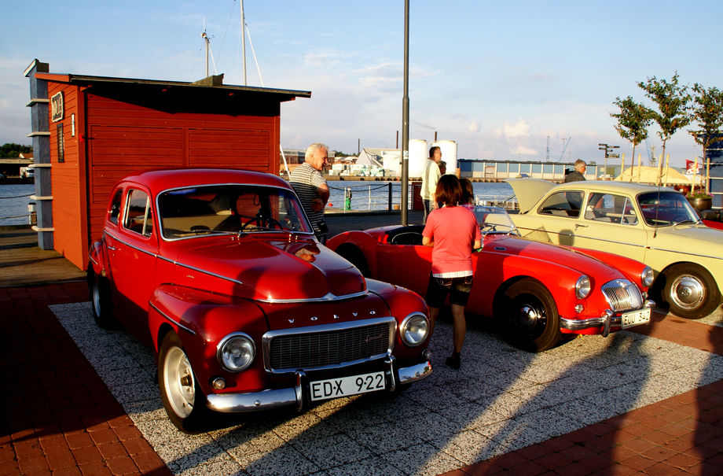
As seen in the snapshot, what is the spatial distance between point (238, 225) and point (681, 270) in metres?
6.21

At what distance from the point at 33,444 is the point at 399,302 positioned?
2666 mm

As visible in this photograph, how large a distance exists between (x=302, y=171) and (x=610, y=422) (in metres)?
4.31

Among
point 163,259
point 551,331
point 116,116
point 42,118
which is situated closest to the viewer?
point 163,259

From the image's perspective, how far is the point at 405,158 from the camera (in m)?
11.5

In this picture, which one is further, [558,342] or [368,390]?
[558,342]

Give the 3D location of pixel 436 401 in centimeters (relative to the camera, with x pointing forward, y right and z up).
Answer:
(471, 62, -135)

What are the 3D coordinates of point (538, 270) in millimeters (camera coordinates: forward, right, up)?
(5953, 1847, -336)

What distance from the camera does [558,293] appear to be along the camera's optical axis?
5.73 metres

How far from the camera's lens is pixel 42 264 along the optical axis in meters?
10.3

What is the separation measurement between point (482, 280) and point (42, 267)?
7.80m

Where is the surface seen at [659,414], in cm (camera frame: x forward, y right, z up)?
(463, 242, -143)

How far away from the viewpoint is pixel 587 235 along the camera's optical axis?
875 cm

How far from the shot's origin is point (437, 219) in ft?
17.8

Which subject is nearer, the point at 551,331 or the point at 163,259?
the point at 163,259

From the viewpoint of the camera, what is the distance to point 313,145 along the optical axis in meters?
7.05

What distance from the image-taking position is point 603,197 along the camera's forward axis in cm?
879

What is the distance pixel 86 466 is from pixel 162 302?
1178mm

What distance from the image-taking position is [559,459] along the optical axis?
12.5 ft

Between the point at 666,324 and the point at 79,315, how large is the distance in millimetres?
7510

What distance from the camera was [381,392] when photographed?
4027 millimetres

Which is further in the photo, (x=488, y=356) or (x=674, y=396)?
(x=488, y=356)

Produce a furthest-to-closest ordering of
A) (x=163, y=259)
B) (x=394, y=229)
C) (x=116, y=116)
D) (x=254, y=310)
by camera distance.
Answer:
(x=116, y=116)
(x=394, y=229)
(x=163, y=259)
(x=254, y=310)
